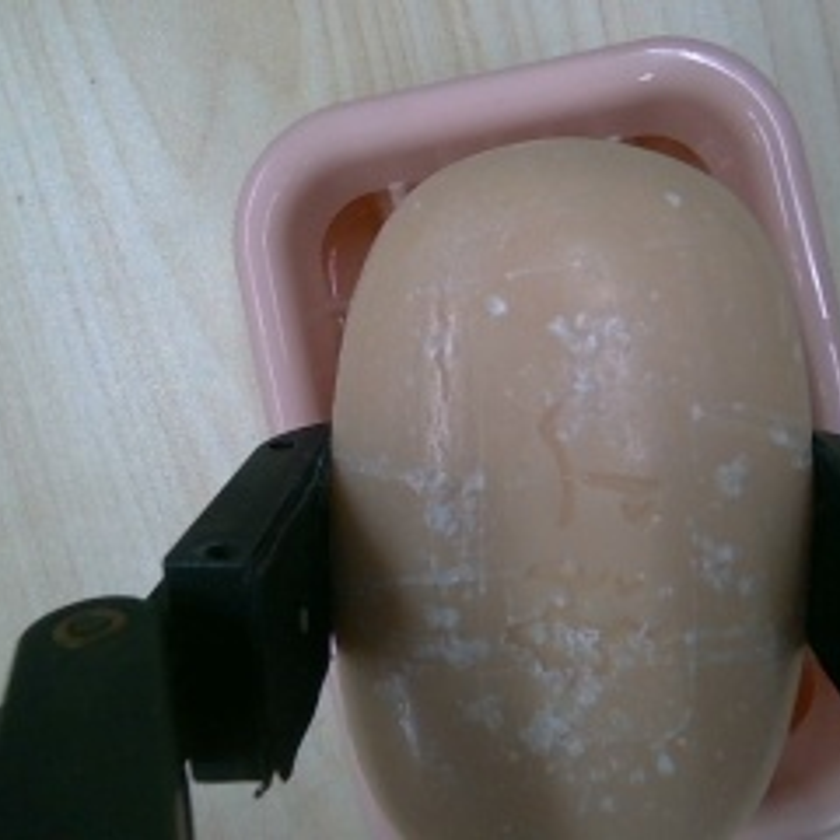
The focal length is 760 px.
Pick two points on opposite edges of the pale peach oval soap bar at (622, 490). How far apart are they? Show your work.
True size ≈ 4.8 cm
Edge pixels: (334, 490), (806, 490)
Size in pixels = 806 - 334 = 472 px
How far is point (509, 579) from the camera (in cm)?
7.0
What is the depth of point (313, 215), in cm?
11.2
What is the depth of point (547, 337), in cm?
7.0
